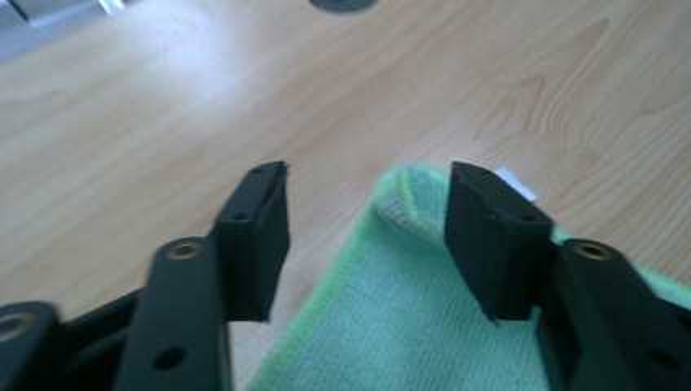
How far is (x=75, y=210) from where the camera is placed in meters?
0.16

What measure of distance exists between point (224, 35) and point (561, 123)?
0.20 m

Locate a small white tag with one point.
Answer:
(515, 183)

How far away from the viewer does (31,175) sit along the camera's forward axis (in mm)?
166

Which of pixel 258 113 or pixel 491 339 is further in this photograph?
pixel 258 113

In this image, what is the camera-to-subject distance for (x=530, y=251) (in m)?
0.08

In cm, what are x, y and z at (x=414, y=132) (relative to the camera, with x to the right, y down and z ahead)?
(3.4, -3.1, 17.6)

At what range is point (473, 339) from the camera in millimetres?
131

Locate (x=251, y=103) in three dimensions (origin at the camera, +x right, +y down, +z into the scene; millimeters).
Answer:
(-49, -49, 186)

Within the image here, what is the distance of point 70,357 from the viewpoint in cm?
6.3

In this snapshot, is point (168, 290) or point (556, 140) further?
point (556, 140)

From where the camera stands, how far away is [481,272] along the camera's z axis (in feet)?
0.29

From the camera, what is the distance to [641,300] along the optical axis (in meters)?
0.06

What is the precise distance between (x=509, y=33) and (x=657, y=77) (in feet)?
0.27

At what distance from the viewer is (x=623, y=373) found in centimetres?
4.9

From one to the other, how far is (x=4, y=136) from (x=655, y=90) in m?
0.34

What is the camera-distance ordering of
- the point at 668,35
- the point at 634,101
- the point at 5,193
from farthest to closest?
the point at 668,35
the point at 634,101
the point at 5,193

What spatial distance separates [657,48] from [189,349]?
0.28 m
